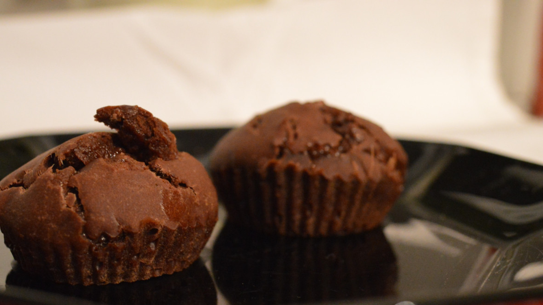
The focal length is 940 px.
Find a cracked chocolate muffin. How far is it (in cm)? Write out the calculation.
Pixel: (108, 205)
Edge pixels: (0, 224), (212, 186)
Span in the image = sqrt((212 - 0)^2 + (224 - 186)^2) = 215 px
True span: about 6.4 cm
Depth = focal length * true span / span in the image = 940 * 6.4 / 215 = 28.0 cm
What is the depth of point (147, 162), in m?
0.286
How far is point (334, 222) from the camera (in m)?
0.337
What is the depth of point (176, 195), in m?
0.285
